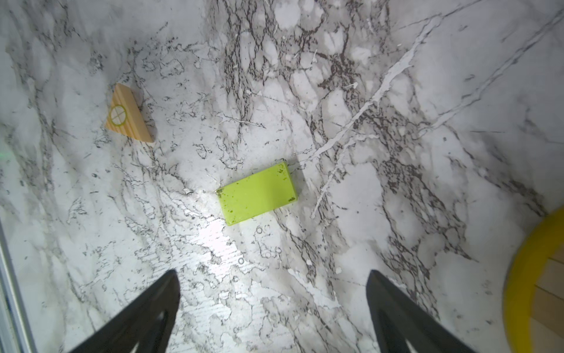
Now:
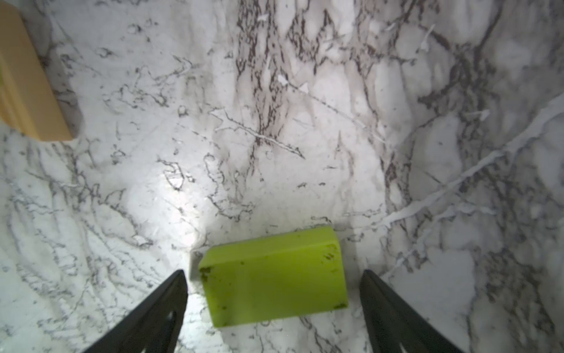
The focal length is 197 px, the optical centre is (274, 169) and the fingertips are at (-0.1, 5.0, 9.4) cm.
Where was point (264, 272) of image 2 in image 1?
[249, 186]
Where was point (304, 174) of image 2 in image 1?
[267, 136]
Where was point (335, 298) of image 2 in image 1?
[289, 195]
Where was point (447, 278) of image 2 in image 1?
[362, 182]
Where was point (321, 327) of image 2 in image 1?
[292, 228]
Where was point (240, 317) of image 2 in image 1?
[240, 215]
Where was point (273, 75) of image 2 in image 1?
[244, 90]
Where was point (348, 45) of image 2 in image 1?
[277, 68]
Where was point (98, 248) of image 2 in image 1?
[165, 199]
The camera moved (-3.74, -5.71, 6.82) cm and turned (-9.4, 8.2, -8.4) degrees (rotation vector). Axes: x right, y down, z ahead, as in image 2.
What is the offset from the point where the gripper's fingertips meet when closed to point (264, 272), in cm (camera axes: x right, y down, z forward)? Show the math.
In image 1: (249, 186)
Lens distortion: small
Without the rotation = (249, 186) rotated by (9.4, -8.2, 8.4) degrees = (220, 148)
Shift in y = 148 − 272 = -124 px
Pixels from centre = 148 − 169 = -21 px
Depth = (focal length × move down − pixels from centre × move ahead) / shift = (197 × (-5.71) − (-21) × 6.82) / (-124) = (-1124.87 − (-143.22)) / (-124) = -981.65 / (-124) = 7.9 cm
Right of the camera ≈ -0.4 cm
Down from the camera ≈ 3.8 cm
From the fingertips = (right, down, depth) − fingertips = (-0.4, 3.8, 7.9) − (-0.1, 5.0, 9.4) = (-0.3, -1.2, -1.5) cm
Would closing now pinch that exact spot? maybe
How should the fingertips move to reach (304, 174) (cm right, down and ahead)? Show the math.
In image 1: (267, 136)
Lens distortion: small
Without the rotation = (267, 136) rotated by (9.4, -8.2, 8.4) degrees = (245, 98)
Shift in y = 98 − 174 = -76 px
Pixels from centre = 98 − 169 = -71 px
Depth = (focal length × move down − pixels from centre × move ahead) / shift = (197 × (-5.71) − (-71) × 6.82) / (-76) = (-1124.87 − (-484.22)) / (-76) = -640.65 / (-76) = 8.4 cm
Right of the camera = (x − centre x) × depth / focal length = (304 − 274) × 8.4 / 197 = 1.3 cm
Down from the camera = (y − centre y) × depth / focal length = (174 − 169) × 8.4 / 197 = 0.2 cm
From the fingertips = (right, down, depth) − fingertips = (1.3, 0.2, 8.4) − (-0.1, 5.0, 9.4) = (1.4, -4.8, -1.0) cm
Would closing now pinch that exact spot? no
